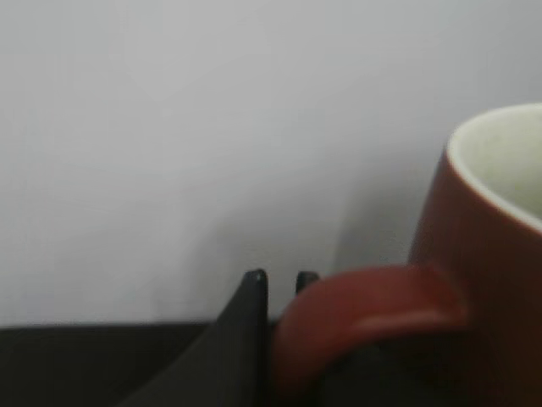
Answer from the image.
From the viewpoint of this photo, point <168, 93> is 7 inches away.
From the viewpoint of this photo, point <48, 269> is 8 inches away.
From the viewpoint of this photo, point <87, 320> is 8 inches away.
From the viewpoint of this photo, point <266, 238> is 8 inches away.
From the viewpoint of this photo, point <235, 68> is 6 inches away.
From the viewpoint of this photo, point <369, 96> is 7 inches away.
